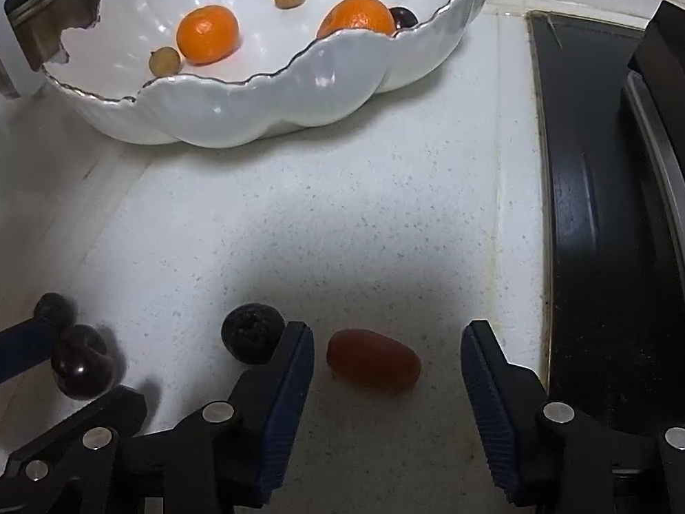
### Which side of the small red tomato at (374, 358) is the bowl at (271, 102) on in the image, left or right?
left

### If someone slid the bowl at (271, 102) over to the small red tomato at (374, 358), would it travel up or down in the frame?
down

